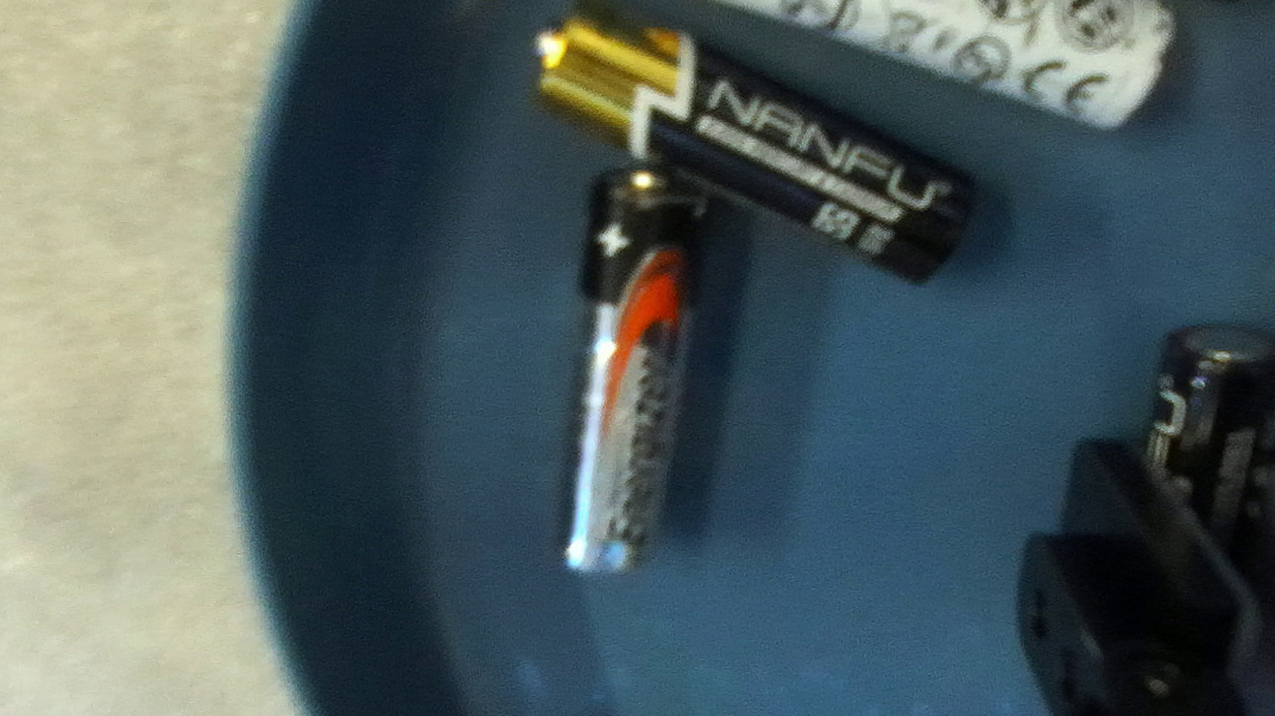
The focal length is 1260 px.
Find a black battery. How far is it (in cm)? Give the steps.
Pixel: (1224, 386)
Edge pixels: (1153, 411), (1263, 441)
Size in pixels = sqrt((1263 - 1153)^2 + (441 - 411)^2) = 114 px
True size ≈ 1.3 cm
Distance from the camera = focal length * true size / size in pixels = 1260 * 1.3 / 114 = 14.4 cm
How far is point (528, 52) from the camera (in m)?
0.14
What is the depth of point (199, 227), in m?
0.16
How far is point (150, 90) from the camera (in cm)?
14.9
